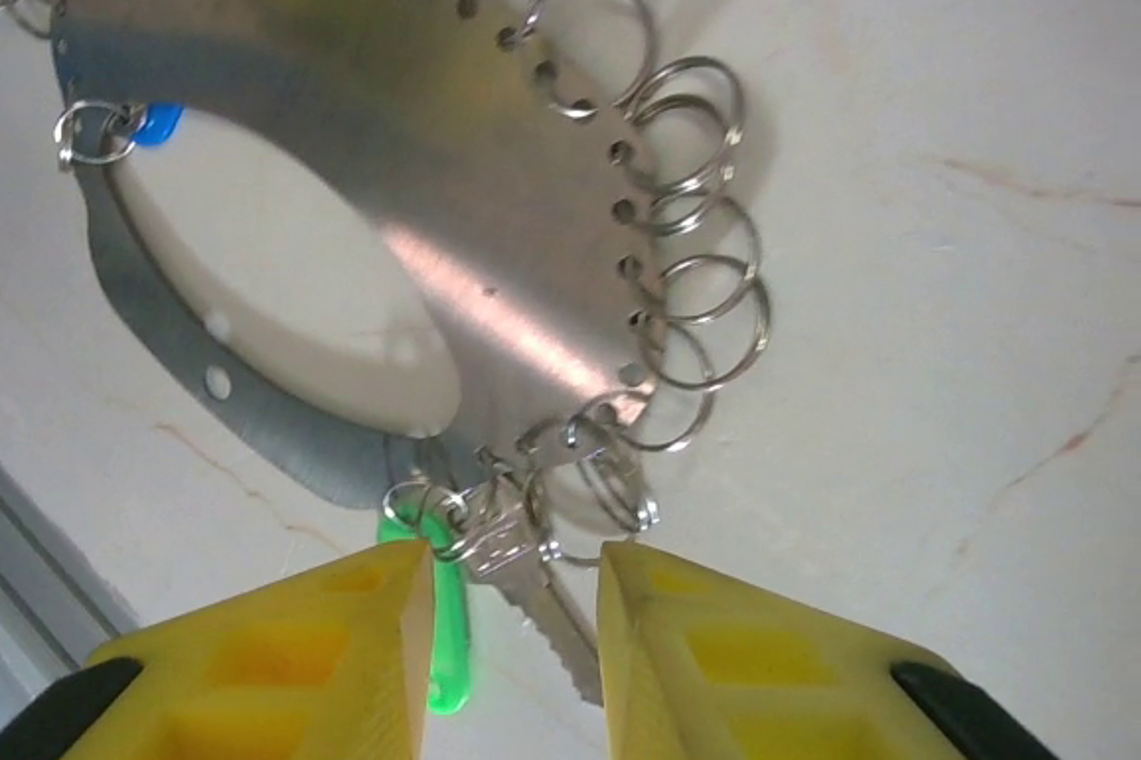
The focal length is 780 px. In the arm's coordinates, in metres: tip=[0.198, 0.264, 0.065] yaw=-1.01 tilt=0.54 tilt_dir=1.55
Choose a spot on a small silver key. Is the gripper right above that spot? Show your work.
Small silver key: at (539, 614)
Going straight down, the gripper lands at: (645, 439)
Gap right in the picture ≈ -0.020 m
Gap up in the picture ≈ -0.042 m
Picture right, in the arm's axes = (cos(yaw), sin(yaw)) = (cos(-1.01), sin(-1.01)) = (0.532, -0.847)
Picture up, in the arm's axes = (-sin(yaw), cos(yaw)) = (0.847, 0.532)
Move = gap right × picture right + gap up × picture up = -0.020 × (0.532, -0.847) + (-0.042) × (0.847, 0.532) = (-0.046, -0.005) m
New position = tip + move = (0.198, 0.264) + (-0.046, -0.005) = (0.152, 0.259) m
Length of the move = √((-0.046)² + (-0.005)²) = 0.046 m
Lined up (within 0.02 m)? 0.046 ≥ 0.02, so no
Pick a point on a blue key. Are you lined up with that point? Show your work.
Blue key: at (158, 127)
Going straight down, the gripper lands at: (645, 439)
Gap right in the picture ≈ -0.120 m
Gap up in the picture ≈ 0.057 m
Picture right, in the arm's axes = (cos(yaw), sin(yaw)) = (cos(-1.01), sin(-1.01)) = (0.532, -0.847)
Picture up, in the arm's axes = (-sin(yaw), cos(yaw)) = (0.847, 0.532)
Move = gap right × picture right + gap up × picture up = -0.120 × (0.532, -0.847) + 0.057 × (0.847, 0.532) = (-0.016, 0.132) m
New position = tip + move = (0.198, 0.264) + (-0.016, 0.132) = (0.182, 0.396) m
Length of the move = √((-0.016)² + 0.132²) = 0.133 m
Lined up (within 0.02 m)? 0.133 ≥ 0.02, so no
